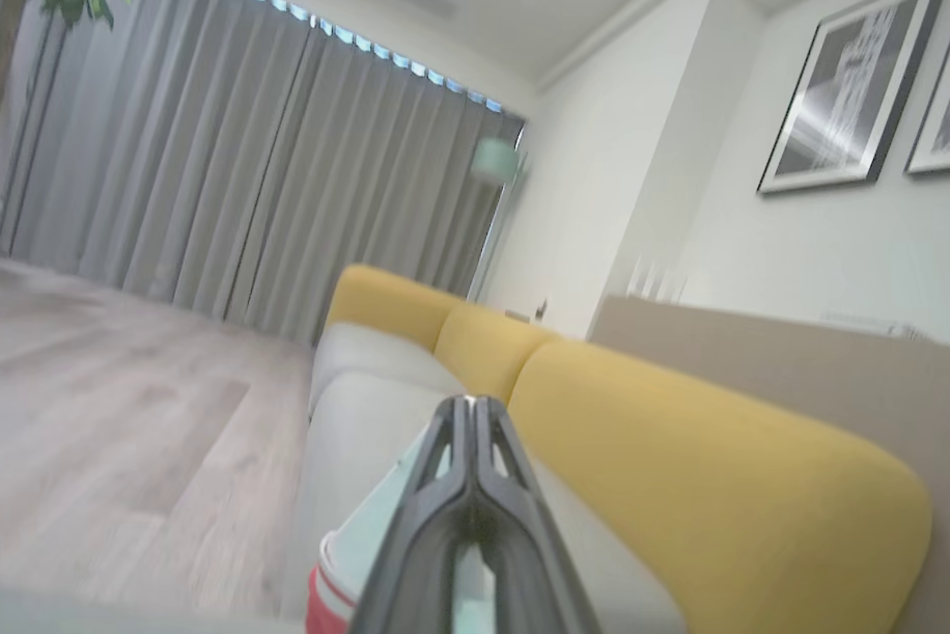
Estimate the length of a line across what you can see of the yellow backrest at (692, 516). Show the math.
True size ≈ 76.3 cm
Opposite edges: (546, 465), (907, 592)
Apparent size = √((907 - 546)² + (592 - 465)²) = 383 px
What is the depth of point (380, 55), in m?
3.318
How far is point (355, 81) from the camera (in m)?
3.308
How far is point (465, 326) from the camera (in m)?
2.467
